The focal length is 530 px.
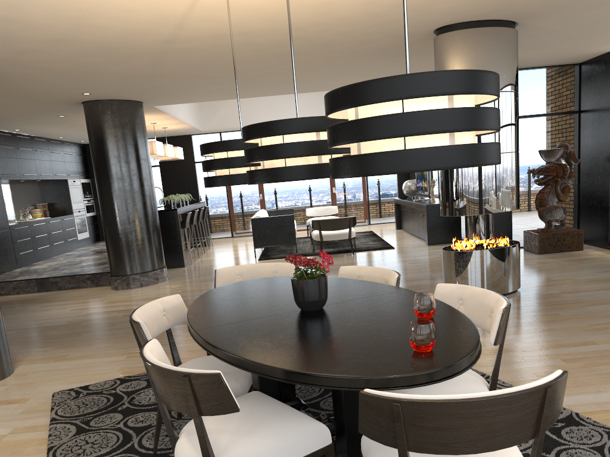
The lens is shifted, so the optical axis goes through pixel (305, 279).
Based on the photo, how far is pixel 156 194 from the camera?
13840 mm

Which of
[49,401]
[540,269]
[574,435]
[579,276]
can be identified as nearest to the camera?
[574,435]

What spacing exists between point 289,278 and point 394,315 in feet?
4.08

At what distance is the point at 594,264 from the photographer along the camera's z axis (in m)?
6.73

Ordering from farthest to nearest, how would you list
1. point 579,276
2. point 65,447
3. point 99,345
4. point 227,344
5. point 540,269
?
1. point 540,269
2. point 579,276
3. point 99,345
4. point 65,447
5. point 227,344

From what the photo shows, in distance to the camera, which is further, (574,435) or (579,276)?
(579,276)

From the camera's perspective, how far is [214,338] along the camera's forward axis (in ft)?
7.61

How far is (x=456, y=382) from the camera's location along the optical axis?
2.44m

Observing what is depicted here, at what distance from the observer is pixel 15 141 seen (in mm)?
10049

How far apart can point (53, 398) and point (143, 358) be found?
2.22 m

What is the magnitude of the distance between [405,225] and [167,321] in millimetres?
9294

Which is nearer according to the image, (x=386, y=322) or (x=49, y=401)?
(x=386, y=322)

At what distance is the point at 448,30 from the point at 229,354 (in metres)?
4.37

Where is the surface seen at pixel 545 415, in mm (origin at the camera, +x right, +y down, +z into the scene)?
(691, 394, 1512)

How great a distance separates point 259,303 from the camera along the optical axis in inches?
114

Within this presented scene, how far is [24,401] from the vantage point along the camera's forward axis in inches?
152

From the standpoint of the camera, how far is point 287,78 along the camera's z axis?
7079 millimetres

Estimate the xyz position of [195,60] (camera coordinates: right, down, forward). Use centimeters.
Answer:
(-116, -232, 557)

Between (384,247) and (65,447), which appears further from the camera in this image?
(384,247)

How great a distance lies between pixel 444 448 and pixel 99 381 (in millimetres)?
3325

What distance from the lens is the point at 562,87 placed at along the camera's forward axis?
803 centimetres

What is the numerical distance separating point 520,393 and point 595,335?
126 inches

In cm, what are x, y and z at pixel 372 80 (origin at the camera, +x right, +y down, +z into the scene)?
(18, -54, 144)
